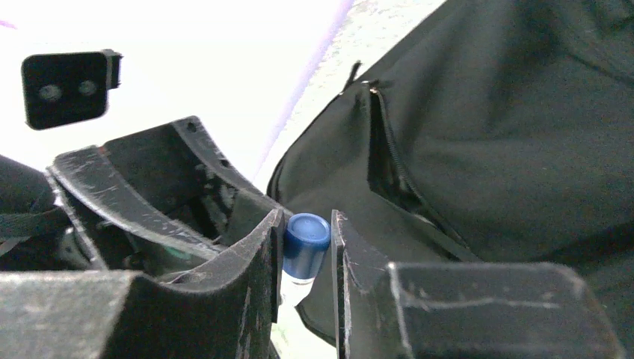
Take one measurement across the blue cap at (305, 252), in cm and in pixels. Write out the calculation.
Actual size ~ 2.8 cm
Edge pixels: (304, 278), (309, 214)
Apparent size = sqrt((309 - 304)**2 + (278 - 214)**2) = 64 px
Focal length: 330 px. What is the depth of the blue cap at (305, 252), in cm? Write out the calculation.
Distance = focal length * actual size / apparent size = 330 * 2.8 / 64 = 14.4 cm
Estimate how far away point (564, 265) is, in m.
0.21
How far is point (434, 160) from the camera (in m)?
0.24
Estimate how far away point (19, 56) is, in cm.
14.6
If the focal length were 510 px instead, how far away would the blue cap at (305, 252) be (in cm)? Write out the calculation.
Distance = focal length * actual size / apparent size = 510 * 2.8 / 64 = 22.3 cm
